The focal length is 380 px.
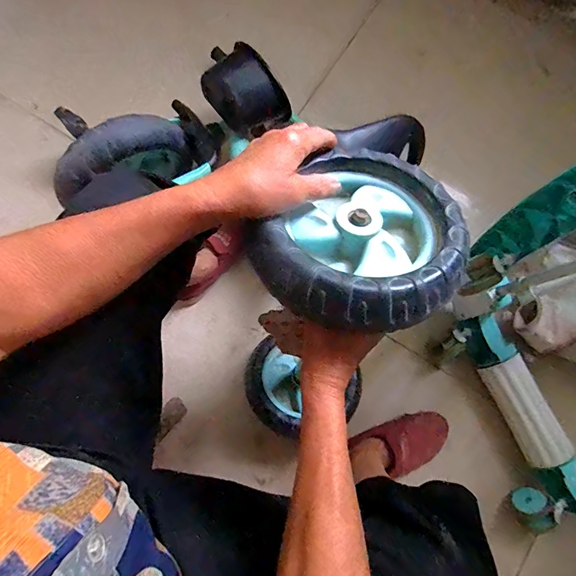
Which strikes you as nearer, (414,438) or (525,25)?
(414,438)

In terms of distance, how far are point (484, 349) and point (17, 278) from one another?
690mm

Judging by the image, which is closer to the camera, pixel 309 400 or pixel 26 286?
pixel 26 286

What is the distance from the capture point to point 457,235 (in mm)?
326

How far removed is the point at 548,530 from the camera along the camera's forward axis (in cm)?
64.7

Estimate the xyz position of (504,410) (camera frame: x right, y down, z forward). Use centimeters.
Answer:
(38.6, 21.8, 68.3)

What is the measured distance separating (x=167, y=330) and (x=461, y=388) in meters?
0.56

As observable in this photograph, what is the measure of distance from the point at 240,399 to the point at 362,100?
0.96 m

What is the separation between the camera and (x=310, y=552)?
26.7 centimetres

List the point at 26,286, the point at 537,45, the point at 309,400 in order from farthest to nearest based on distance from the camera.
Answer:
the point at 537,45 > the point at 309,400 > the point at 26,286

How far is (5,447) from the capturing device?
0.26 meters

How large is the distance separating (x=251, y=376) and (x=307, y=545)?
1.257ft

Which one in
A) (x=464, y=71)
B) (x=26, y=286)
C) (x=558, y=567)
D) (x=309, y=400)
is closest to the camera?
(x=26, y=286)

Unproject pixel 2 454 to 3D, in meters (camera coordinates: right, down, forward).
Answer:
(-0.190, 0.111, 0.254)

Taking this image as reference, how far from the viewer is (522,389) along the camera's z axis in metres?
0.66

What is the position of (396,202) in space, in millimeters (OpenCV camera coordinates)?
(105, -82, 368)

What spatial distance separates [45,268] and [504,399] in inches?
28.37

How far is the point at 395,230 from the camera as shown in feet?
1.23

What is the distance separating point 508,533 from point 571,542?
90 mm

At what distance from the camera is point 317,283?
291mm

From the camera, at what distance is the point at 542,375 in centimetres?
81.7

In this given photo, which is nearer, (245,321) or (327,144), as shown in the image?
(327,144)

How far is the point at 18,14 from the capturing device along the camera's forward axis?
95.0cm
